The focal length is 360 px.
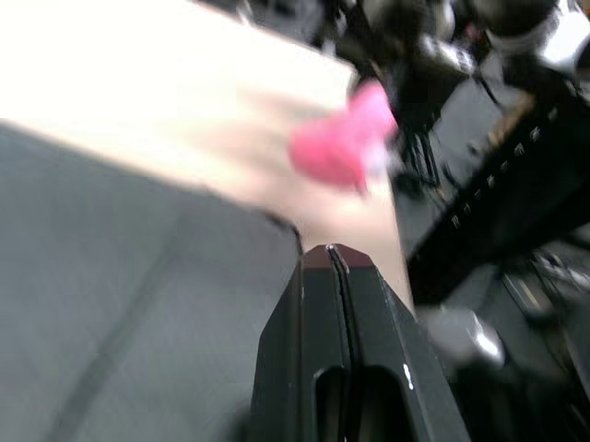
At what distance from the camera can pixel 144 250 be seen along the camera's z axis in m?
0.206

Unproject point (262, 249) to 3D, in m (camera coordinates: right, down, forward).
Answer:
(-0.021, 0.018, 0.236)

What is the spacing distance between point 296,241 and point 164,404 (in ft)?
0.423

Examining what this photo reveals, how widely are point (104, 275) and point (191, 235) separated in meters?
0.055

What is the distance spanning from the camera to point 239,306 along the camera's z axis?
20.0 cm

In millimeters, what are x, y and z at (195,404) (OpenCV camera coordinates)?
(-44, 80, 158)

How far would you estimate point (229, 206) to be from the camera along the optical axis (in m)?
0.252

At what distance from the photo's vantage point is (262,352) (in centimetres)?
6.8

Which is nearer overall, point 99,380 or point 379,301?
point 379,301

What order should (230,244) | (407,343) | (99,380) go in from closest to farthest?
(407,343) < (99,380) < (230,244)

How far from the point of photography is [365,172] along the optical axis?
0.781ft

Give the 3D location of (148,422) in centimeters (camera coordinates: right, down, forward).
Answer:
(-6.0, 8.3, 14.8)

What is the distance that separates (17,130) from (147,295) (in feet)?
0.523

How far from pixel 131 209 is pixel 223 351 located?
0.107 m

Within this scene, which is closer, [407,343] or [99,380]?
[407,343]

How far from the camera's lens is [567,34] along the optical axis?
0.306 metres

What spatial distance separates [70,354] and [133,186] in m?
0.116

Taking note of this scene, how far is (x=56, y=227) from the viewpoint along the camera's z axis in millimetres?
198

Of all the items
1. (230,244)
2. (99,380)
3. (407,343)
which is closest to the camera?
(407,343)

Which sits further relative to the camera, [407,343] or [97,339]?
[97,339]

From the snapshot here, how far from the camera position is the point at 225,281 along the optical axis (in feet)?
0.687

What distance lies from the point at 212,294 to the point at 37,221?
104 mm

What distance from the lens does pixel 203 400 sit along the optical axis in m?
0.160
